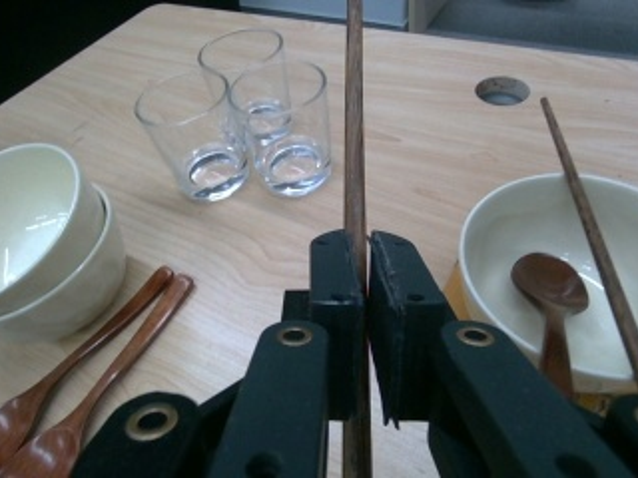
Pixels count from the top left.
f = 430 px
distance from camera to the spoon seen at [549, 289]: 237 mm.
depth order the surface at [4, 74] vs the surface at [46, 265] - farther: The surface at [4, 74].
the surface at [519, 42] or the surface at [403, 299] farther away: The surface at [519, 42].
